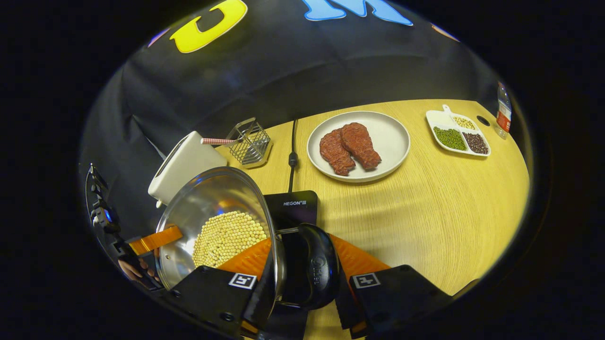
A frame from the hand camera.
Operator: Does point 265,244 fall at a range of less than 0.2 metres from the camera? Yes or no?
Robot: yes
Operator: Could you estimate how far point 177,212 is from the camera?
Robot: 0.194 metres
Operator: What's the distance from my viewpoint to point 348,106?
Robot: 0.406 metres
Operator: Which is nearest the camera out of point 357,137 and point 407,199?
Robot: point 407,199
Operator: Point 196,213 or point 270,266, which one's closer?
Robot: point 270,266
